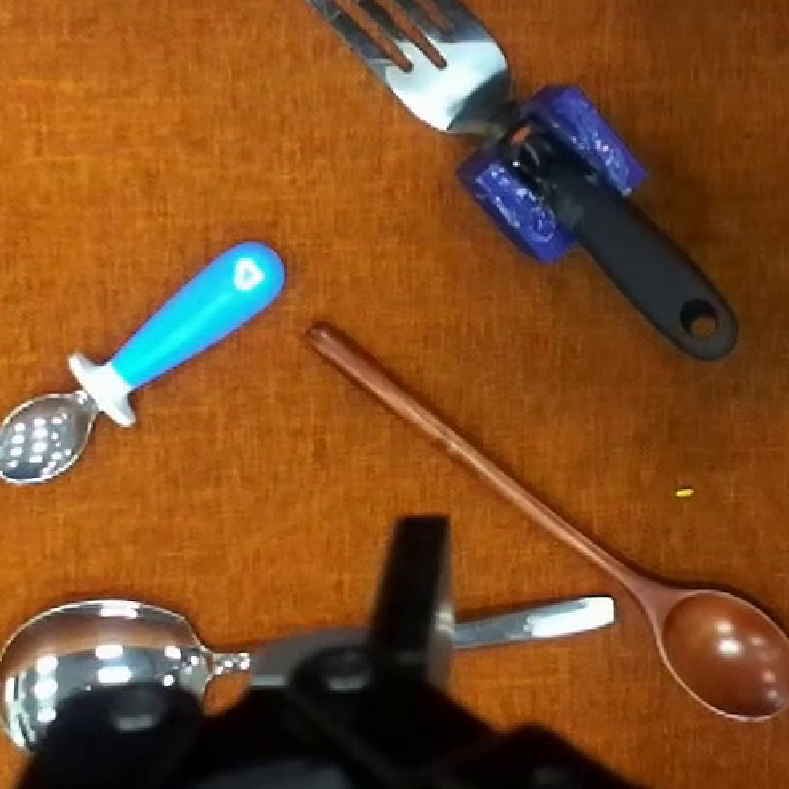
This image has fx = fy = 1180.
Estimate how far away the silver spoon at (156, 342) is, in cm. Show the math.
True size ≈ 12.8 cm
Edge pixels: (1, 477), (266, 247)
Size in pixels = sqrt((266 - 1)^2 + (477 - 247)^2) = 351 px
Depth = focal length * true size / size in pixels = 1180 * 12.8 / 351 = 43.0 cm
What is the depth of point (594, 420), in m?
0.458
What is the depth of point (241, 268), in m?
0.423
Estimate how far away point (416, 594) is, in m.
0.133
